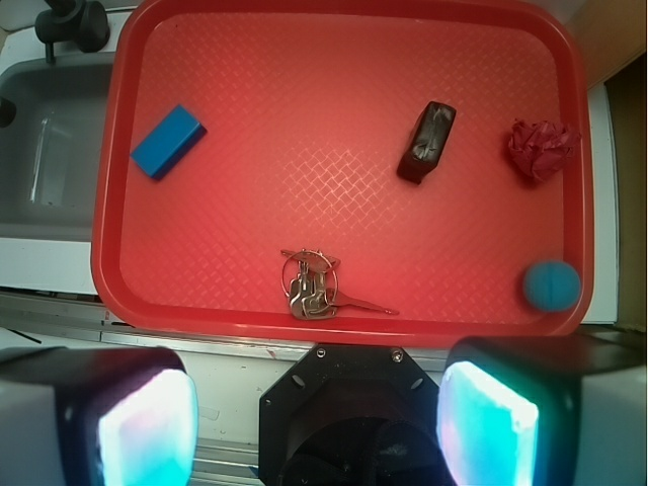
flat blue block position in the image ... x=167, y=140
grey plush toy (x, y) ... not in this picture
the blue ball camera depth ... 25.1 centimetres
black box pixel ... x=425, y=142
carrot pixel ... no carrot in this image
crumpled red wad pixel ... x=542, y=151
